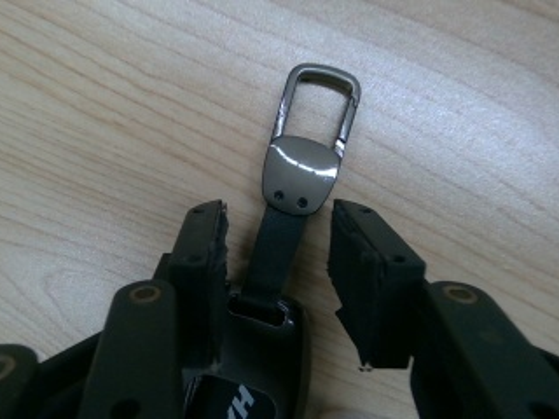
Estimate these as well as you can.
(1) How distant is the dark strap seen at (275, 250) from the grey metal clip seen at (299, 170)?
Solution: Around 2 cm, point to point.
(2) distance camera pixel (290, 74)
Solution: Roughly 11 cm from the viewpoint.
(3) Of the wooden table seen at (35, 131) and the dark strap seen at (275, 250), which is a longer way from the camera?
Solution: The wooden table is more distant.
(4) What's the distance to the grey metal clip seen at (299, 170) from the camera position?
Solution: Close to 10 cm.
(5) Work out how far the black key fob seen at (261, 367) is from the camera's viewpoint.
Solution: I'd estimate 9 cm.
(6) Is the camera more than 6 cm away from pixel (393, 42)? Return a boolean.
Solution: true
